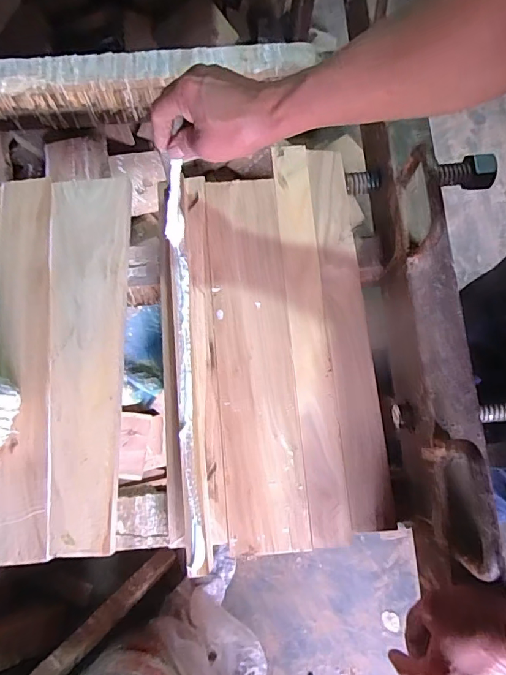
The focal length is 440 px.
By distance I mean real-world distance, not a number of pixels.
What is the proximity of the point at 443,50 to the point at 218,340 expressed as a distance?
13.69 inches

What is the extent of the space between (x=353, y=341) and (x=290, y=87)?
284mm

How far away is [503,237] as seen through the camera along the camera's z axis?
4.461 feet

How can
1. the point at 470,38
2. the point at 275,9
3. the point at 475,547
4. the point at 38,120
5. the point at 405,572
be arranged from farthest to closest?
the point at 275,9 > the point at 405,572 > the point at 38,120 > the point at 475,547 > the point at 470,38

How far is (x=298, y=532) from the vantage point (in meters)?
0.478

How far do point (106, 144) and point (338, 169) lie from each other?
786 mm

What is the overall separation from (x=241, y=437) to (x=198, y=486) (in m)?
0.076

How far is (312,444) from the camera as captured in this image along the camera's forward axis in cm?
50.0

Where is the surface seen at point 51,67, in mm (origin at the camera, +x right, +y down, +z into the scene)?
(-293, -393, 644)

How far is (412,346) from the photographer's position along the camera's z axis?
49.6cm

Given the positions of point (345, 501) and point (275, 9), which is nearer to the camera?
point (345, 501)

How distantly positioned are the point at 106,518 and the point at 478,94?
20.83 inches

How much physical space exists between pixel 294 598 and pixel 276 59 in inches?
45.31

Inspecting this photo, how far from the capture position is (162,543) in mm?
499

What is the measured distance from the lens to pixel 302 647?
1.075 m

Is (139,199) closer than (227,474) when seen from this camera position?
No

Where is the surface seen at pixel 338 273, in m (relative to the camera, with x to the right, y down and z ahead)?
(0.108, -0.081, 0.558)

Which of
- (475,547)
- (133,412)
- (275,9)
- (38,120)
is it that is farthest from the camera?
(275,9)

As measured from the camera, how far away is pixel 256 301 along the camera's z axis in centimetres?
54.4

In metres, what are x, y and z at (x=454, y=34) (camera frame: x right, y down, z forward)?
(0.140, -0.211, 0.309)

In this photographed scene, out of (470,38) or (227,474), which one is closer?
(470,38)

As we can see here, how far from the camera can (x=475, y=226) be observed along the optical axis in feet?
4.482

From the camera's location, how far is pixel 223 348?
1.735ft
